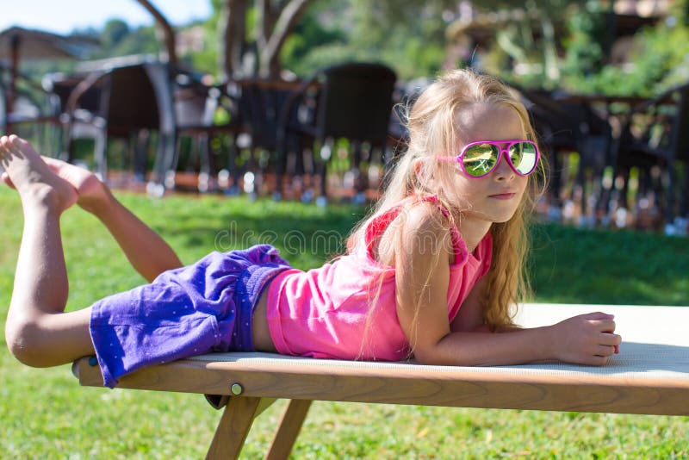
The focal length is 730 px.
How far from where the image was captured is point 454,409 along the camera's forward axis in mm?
3004

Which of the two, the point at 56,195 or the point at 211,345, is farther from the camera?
the point at 56,195

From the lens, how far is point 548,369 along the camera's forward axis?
4.99 ft

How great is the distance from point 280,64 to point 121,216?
1143 cm

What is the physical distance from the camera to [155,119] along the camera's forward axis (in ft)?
24.8

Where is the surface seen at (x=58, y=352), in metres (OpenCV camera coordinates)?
(-0.67, 0.29, 1.70)

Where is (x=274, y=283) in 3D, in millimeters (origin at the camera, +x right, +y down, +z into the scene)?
(-184, 141, 1909)

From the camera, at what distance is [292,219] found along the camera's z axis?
565cm

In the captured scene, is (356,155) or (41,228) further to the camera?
(356,155)

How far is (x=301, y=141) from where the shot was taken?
7.62m

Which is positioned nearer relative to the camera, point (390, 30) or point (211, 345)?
point (211, 345)

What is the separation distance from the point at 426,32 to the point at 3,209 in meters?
38.5

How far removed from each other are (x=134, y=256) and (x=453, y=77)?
47.4 inches

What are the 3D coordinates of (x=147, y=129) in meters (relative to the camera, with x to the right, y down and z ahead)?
(-2.05, -1.04, 7.60)

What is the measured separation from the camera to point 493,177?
1705 mm

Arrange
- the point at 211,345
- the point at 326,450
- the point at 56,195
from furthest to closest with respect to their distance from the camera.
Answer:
1. the point at 326,450
2. the point at 56,195
3. the point at 211,345

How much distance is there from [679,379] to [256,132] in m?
5.89

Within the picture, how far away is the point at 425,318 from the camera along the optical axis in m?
1.67

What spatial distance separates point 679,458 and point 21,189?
2.22 metres

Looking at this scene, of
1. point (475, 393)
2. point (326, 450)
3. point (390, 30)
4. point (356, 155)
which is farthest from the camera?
point (390, 30)

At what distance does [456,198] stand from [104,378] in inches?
35.5

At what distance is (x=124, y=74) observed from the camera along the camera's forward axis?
6914mm

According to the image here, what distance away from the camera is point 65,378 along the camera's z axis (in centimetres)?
348
